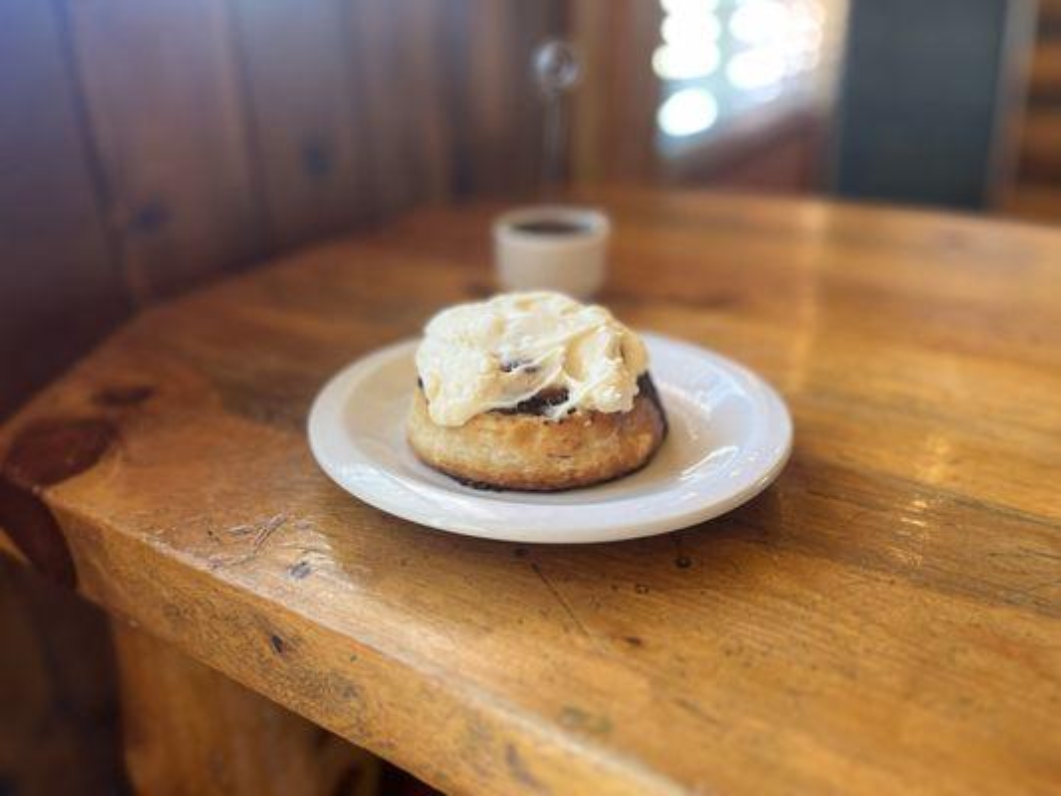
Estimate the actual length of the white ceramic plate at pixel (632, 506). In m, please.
0.184 m
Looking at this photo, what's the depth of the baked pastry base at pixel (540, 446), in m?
0.533 m
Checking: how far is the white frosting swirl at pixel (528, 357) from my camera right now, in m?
0.546 m
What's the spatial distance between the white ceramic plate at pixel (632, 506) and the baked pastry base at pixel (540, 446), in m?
0.045 m
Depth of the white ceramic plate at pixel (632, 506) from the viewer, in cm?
50.9 cm
